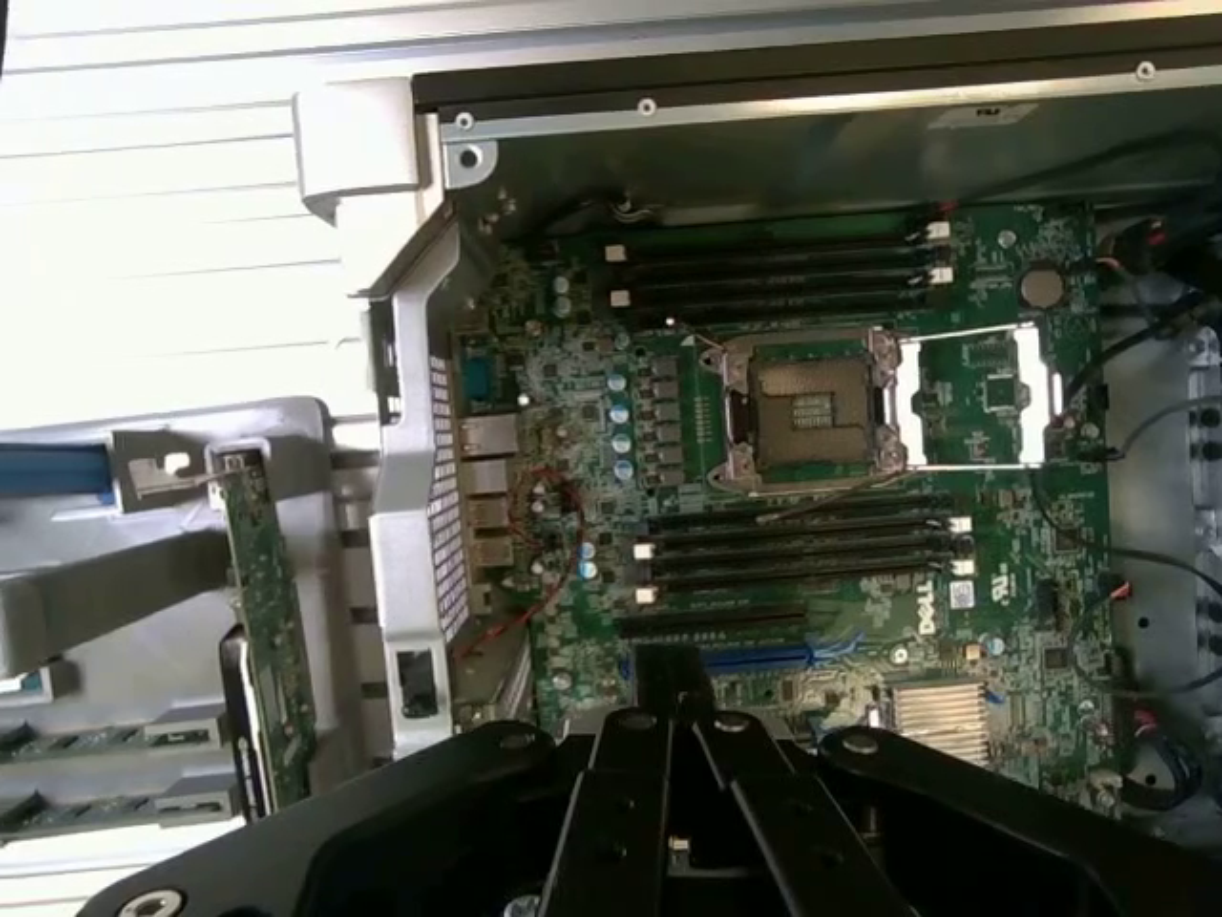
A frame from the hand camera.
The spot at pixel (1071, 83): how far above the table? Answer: Its height is 16.2 centimetres.
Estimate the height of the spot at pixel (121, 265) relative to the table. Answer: It's 0.0 centimetres up.
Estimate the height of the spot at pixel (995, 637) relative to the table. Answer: Its height is 1.6 centimetres.
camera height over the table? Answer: It's 37.4 centimetres up.
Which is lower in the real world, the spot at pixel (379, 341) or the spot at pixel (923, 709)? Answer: The spot at pixel (923, 709) is lower.
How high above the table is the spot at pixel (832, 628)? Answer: It's 1.7 centimetres up.
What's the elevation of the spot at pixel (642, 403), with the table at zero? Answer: It's 1.8 centimetres up.
